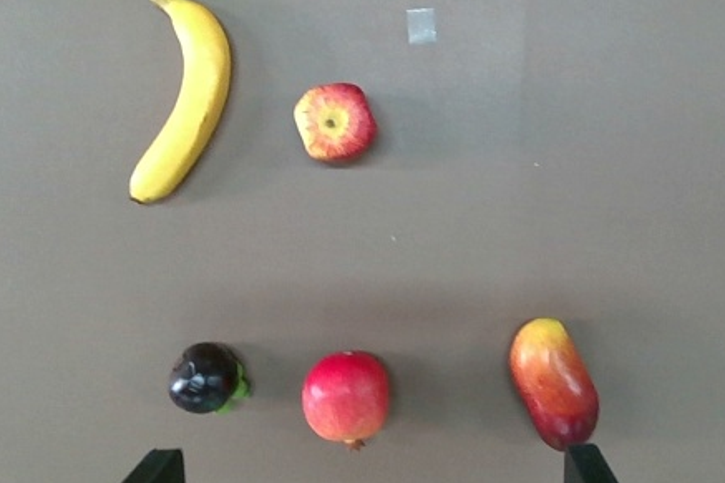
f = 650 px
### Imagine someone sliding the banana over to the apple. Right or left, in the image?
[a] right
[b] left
[a]

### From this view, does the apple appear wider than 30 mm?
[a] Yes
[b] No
[a]

